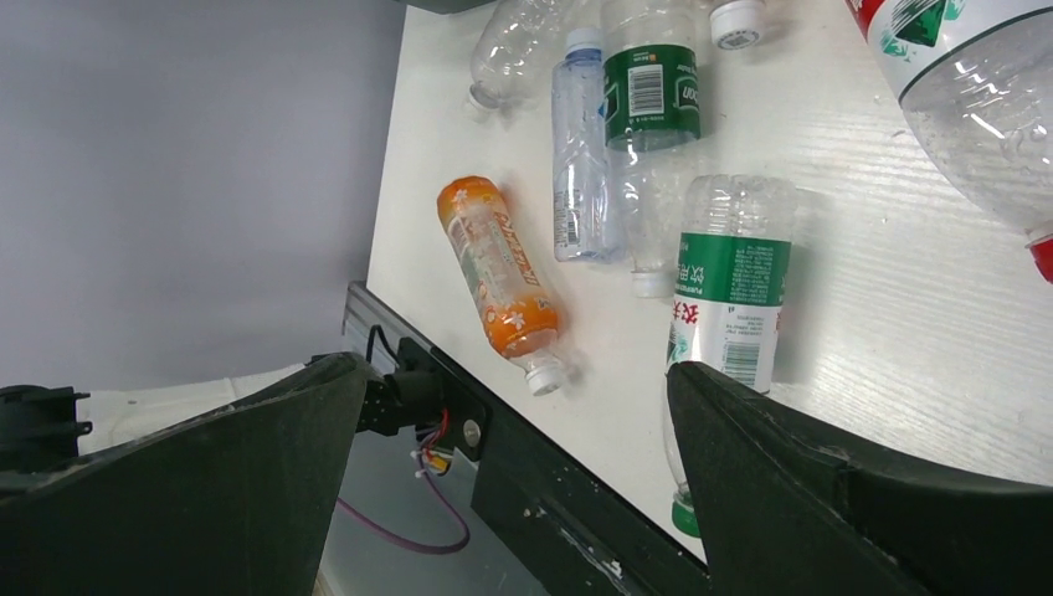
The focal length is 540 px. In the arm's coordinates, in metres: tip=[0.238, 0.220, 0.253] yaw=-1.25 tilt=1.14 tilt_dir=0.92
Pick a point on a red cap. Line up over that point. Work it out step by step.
Red cap: at (1043, 247)
Going straight down, the gripper lands at: (844, 323)
Error right in the picture ≈ 0.085 m
Error up in the picture ≈ 0.038 m
Picture right, in the arm's axes = (cos(yaw), sin(yaw)) = (cos(-1.25), sin(-1.25)) = (0.315, -0.949)
Picture up, in the arm's axes = (-sin(yaw), cos(yaw)) = (0.949, 0.315)
Move = error right * picture right + error up * picture up = 0.085 * (0.315, -0.949) + 0.038 * (0.949, 0.315) = (0.063, -0.069) m
Goal = tip + move = (0.238, 0.220) + (0.063, -0.069) = (0.301, 0.151) m
Length of the move = sqrt(0.063^2 + (-0.069)^2) = 0.093 m
Lined up already (within 0.02 m)? 0.093 >= 0.02, so no
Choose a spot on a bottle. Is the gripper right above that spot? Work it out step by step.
Bottle: at (513, 301)
Going straight down, the gripper lands at: (844, 323)
Error right in the picture ≈ -0.238 m
Error up in the picture ≈ 0.006 m
Picture right, in the arm's axes = (cos(yaw), sin(yaw)) = (cos(-1.25), sin(-1.25)) = (0.315, -0.949)
Picture up, in the arm's axes = (-sin(yaw), cos(yaw)) = (0.949, 0.315)
Move = error right * picture right + error up * picture up = -0.238 * (0.315, -0.949) + 0.006 * (0.949, 0.315) = (-0.069, 0.228) m
Goal = tip + move = (0.238, 0.220) + (-0.069, 0.228) = (0.169, 0.448) m
Length of the move = sqrt((-0.069)^2 + 0.228^2) = 0.238 m
Lined up (within 0.02 m)? 0.238 >= 0.02, so no
